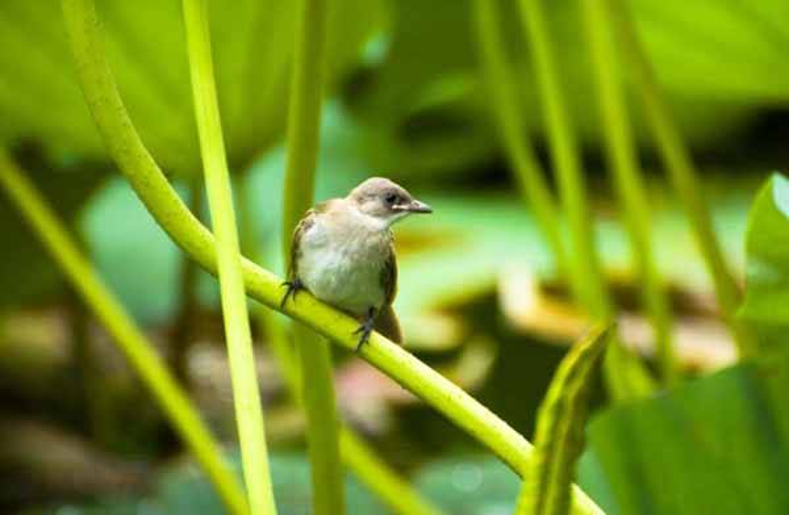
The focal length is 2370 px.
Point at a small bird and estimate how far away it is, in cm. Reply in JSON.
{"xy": [354, 254], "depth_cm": 112.3}
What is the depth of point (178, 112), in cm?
131.2
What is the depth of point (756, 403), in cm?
106.3
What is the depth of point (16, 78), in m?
1.362
